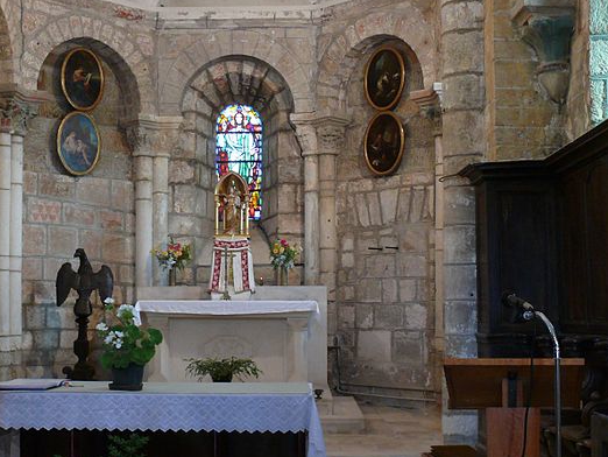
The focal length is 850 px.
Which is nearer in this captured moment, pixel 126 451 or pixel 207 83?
pixel 126 451

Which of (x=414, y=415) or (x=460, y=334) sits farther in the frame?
(x=414, y=415)

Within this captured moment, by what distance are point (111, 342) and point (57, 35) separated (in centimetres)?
843

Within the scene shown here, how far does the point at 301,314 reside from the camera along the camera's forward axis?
9.70 m

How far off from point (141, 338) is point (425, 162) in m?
7.87

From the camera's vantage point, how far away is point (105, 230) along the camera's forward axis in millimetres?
12568

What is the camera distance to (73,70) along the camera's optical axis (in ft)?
40.2

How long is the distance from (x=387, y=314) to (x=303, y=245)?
5.45 feet

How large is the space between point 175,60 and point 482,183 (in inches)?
248

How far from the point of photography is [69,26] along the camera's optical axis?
1202 cm

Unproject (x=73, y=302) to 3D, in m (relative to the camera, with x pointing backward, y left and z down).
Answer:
(-11.94, 3.30, 1.06)

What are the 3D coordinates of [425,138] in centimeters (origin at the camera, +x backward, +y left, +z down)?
(-1201, -169, -126)

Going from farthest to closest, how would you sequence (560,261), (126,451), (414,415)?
(414,415), (560,261), (126,451)

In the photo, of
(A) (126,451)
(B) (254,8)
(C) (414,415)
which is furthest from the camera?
(B) (254,8)

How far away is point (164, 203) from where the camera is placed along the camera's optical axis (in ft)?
42.0

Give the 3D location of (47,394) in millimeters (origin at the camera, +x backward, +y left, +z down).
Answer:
(-4441, 1378, 891)

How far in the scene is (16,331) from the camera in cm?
1115

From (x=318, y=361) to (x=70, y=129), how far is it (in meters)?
4.98

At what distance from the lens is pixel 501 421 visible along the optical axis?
3.40 meters

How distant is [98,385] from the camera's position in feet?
16.4

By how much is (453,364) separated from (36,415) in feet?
7.63

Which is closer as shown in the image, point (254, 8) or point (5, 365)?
point (5, 365)

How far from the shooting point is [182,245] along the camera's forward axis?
1209cm
